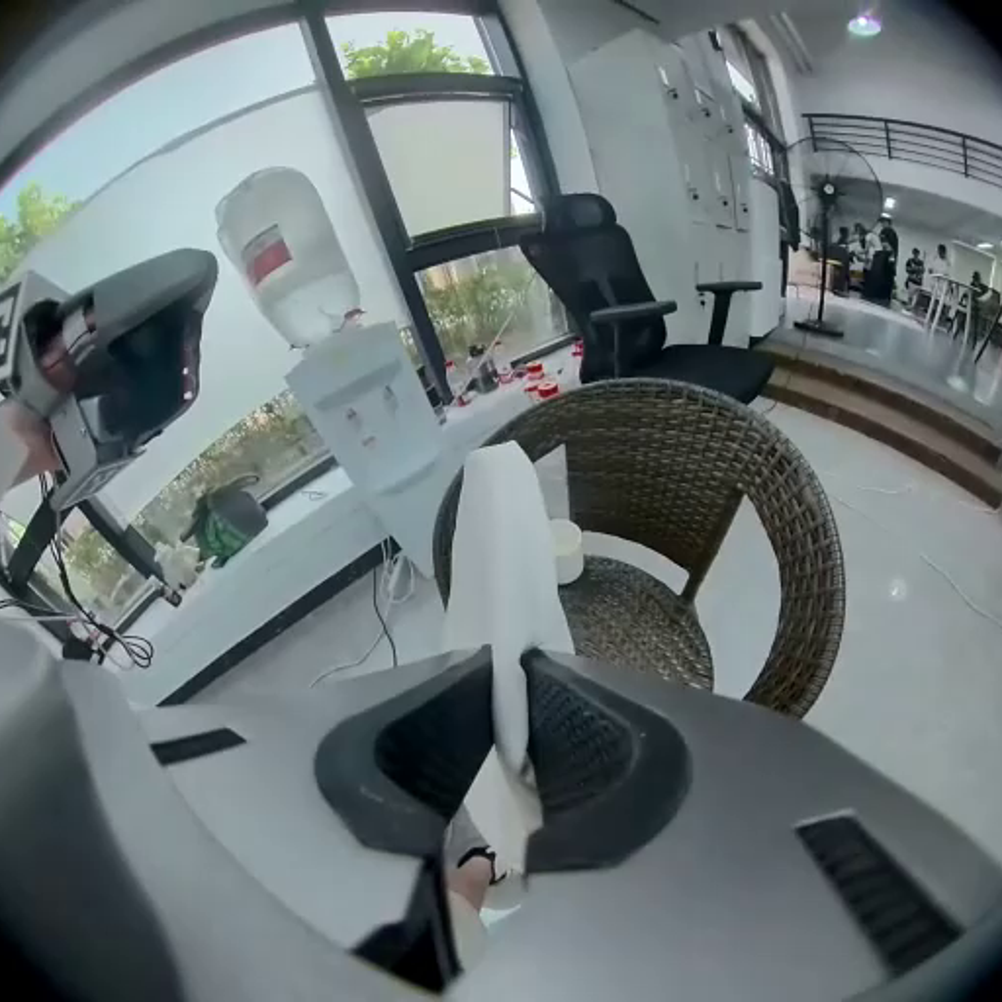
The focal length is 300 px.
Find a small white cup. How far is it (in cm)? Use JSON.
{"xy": [568, 537], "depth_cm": 50.0}
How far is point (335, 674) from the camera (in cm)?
89.4
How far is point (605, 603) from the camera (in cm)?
47.6
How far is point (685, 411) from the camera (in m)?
0.355
